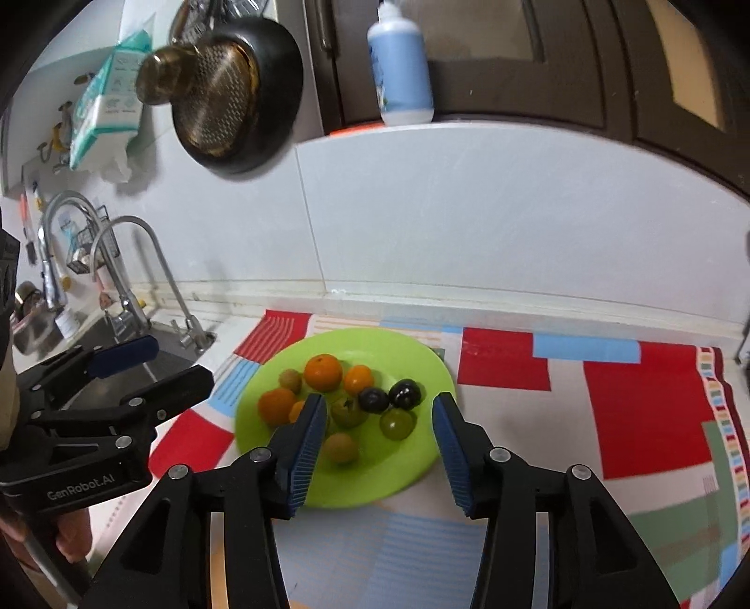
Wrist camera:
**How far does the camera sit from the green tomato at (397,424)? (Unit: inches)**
Somewhere near 8.9 inches.

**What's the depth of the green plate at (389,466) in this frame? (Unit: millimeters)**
About 207 millimeters.

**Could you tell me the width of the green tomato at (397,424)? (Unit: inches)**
Somewhere near 1.1 inches.

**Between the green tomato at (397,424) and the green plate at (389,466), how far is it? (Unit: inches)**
I get 1.4 inches.

